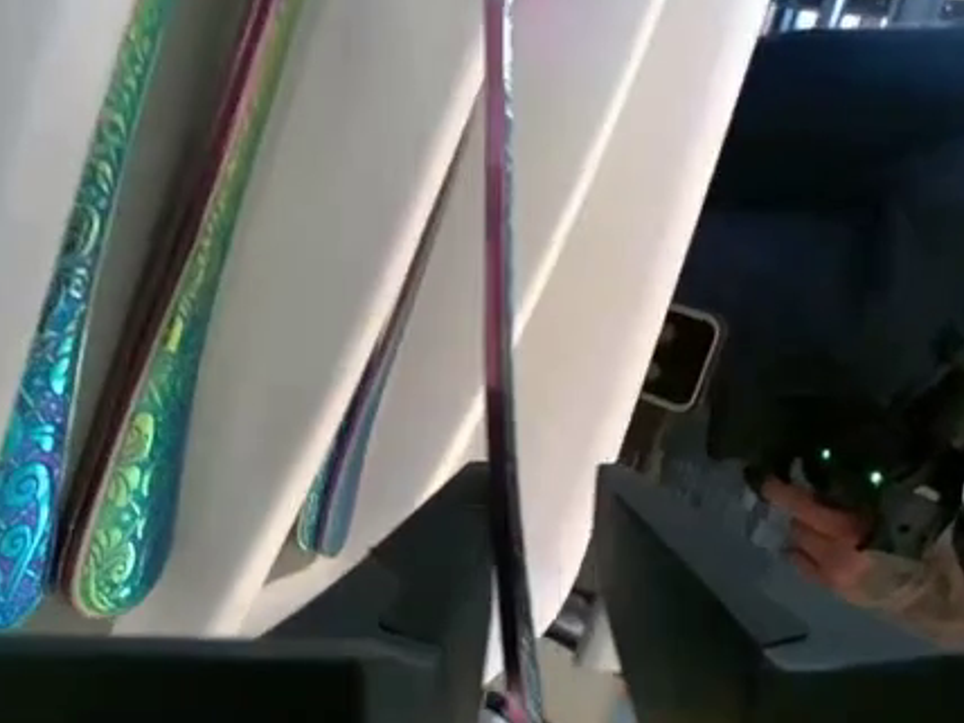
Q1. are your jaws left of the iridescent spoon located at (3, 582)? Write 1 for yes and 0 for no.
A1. 0

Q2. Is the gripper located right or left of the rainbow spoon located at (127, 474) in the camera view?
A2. right

